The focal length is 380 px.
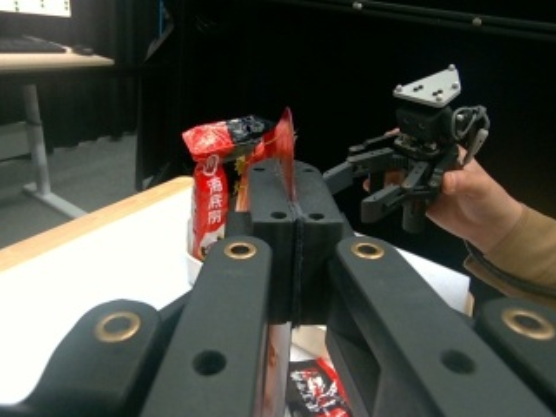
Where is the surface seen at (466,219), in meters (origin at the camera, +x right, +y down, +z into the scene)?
(0.208, 0.013, 0.430)

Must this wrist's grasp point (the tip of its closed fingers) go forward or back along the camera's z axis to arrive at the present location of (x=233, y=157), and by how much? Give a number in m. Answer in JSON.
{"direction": "forward", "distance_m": 0.332}

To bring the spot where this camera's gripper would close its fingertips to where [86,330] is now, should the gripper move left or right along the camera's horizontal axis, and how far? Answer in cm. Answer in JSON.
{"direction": "left", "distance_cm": 2.7}

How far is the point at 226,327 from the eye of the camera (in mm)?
56

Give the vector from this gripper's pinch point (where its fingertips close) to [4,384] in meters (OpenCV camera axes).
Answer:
(-0.247, 0.165, 0.218)

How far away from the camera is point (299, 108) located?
1.31 m

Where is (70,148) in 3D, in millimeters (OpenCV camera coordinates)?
(-1388, -401, 2432)

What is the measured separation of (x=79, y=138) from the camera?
2.43 metres

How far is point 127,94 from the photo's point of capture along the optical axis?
2.63m

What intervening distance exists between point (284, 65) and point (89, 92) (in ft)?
5.47

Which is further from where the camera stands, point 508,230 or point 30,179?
point 30,179

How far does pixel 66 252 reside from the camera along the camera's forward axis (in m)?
0.50

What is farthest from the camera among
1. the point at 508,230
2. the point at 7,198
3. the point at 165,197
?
the point at 7,198

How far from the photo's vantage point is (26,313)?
1.313ft

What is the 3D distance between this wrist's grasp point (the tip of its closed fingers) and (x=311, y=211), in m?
0.02

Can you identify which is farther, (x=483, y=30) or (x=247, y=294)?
(x=483, y=30)

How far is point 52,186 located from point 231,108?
117.0 cm

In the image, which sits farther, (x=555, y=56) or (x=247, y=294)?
(x=555, y=56)

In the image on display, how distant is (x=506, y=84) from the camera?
38.79 inches

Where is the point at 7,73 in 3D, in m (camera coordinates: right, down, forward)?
(-0.775, -0.387, 1.029)

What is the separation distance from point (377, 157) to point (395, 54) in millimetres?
831

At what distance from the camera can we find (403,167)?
1.323 ft

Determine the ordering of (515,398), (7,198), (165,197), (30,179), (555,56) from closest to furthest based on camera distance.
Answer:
(515,398)
(165,197)
(555,56)
(7,198)
(30,179)

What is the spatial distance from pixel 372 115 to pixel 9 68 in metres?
1.09

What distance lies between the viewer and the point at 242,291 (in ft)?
0.21

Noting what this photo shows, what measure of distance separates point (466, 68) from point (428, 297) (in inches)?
44.61

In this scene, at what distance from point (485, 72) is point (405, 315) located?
1134 mm
